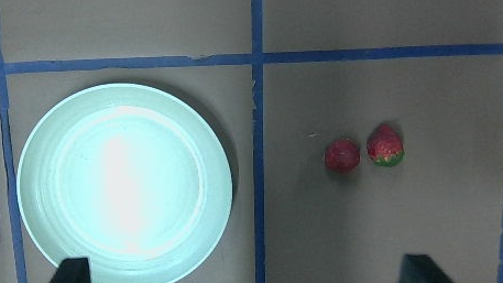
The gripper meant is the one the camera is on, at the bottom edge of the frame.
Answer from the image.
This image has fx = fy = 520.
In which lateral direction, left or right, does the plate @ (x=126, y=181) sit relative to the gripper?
left

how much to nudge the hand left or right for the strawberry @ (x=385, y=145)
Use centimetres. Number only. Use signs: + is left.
-14.0

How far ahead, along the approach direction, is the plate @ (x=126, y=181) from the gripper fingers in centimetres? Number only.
32.0

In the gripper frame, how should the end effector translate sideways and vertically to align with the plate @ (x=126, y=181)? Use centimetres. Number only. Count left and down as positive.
9.5, 6.1

